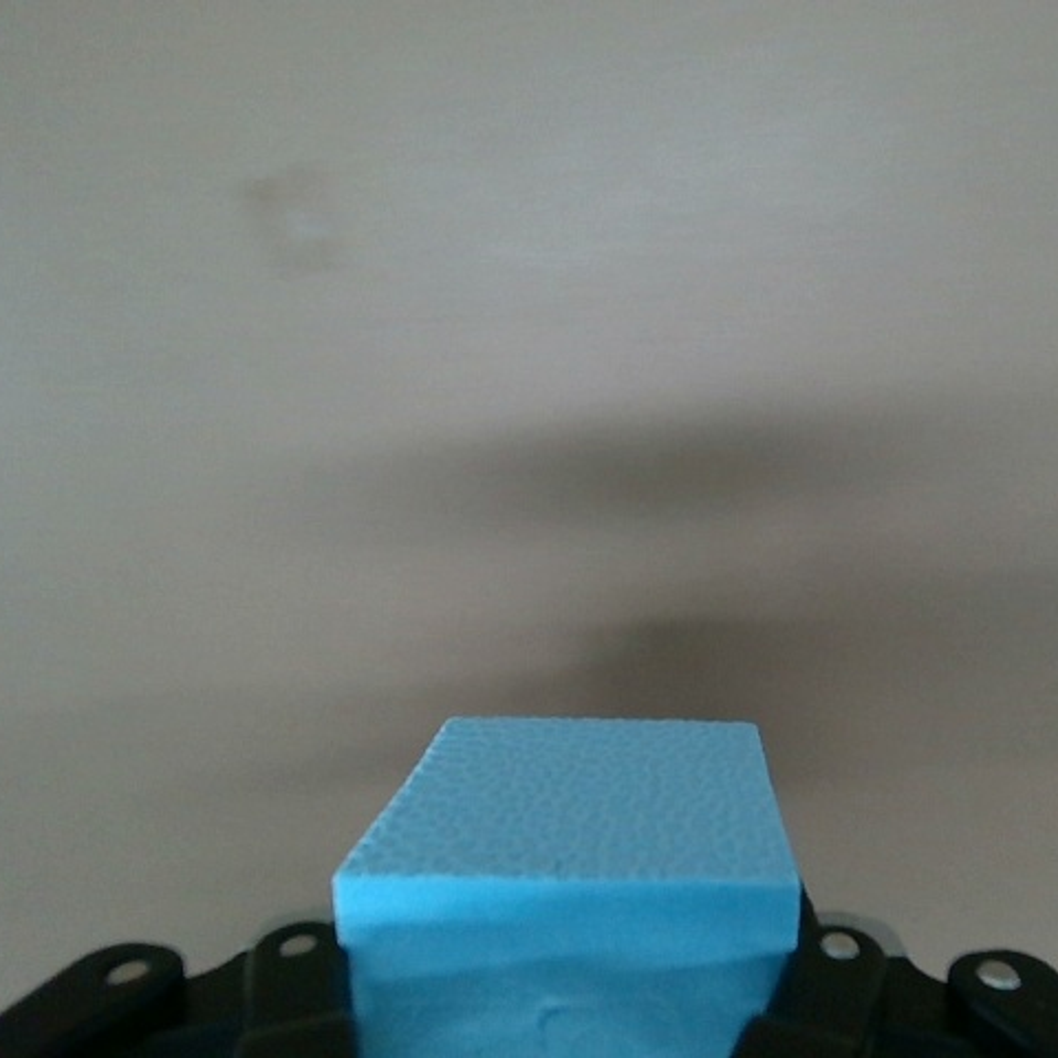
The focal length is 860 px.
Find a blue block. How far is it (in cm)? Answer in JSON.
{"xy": [574, 887], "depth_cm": 10.7}
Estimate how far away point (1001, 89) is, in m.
0.223
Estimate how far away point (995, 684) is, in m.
0.266
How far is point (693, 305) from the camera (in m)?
0.238
